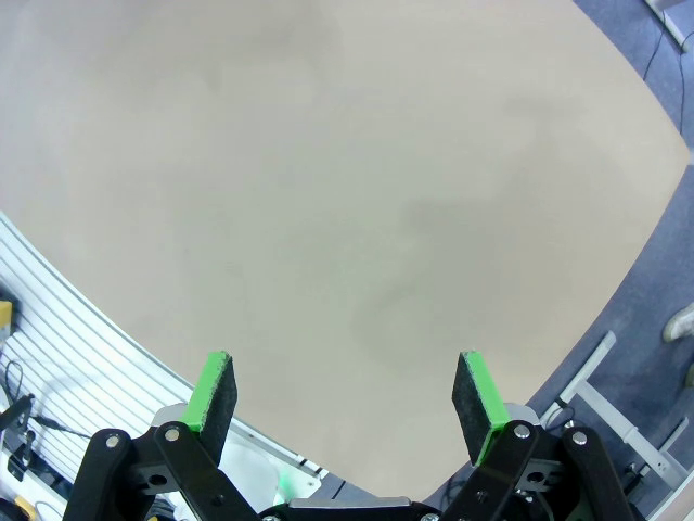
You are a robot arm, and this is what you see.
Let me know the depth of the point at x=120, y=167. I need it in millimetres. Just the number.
352
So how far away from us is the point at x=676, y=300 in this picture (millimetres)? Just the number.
1297
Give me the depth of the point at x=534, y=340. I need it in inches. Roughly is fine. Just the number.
15
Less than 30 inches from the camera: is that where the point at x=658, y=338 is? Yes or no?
No.
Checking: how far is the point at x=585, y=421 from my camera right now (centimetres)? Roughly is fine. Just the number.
138
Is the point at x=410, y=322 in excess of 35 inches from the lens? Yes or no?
No.
